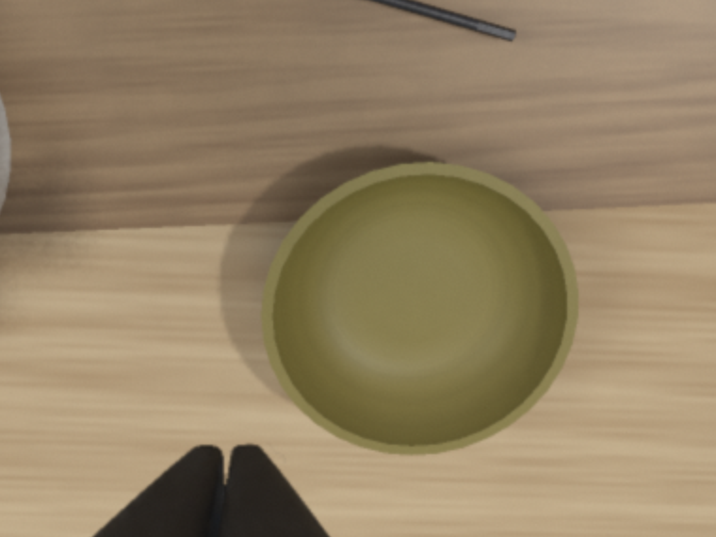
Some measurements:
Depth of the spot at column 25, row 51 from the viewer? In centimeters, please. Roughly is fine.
25 centimeters.
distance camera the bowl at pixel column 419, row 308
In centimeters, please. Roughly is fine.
27 centimeters.
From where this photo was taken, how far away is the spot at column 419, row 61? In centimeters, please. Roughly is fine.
25 centimeters.
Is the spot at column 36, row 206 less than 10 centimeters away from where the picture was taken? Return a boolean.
False
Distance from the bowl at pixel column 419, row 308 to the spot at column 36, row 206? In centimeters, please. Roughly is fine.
11 centimeters.
